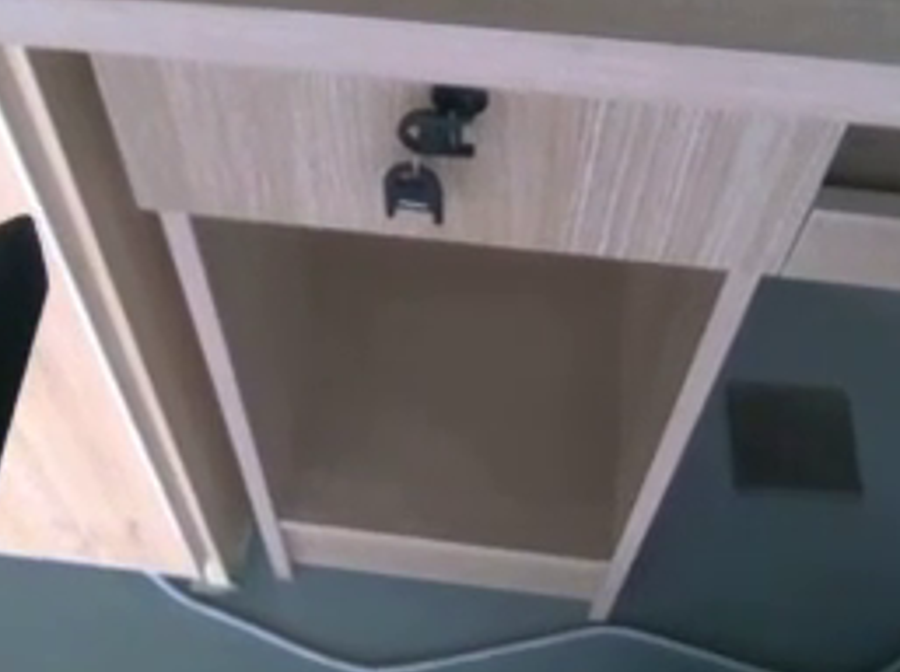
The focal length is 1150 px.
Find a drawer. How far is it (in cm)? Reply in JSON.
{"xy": [264, 148], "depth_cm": 49.1}
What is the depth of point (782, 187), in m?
0.467
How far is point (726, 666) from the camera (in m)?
0.965
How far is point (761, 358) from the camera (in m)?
1.131
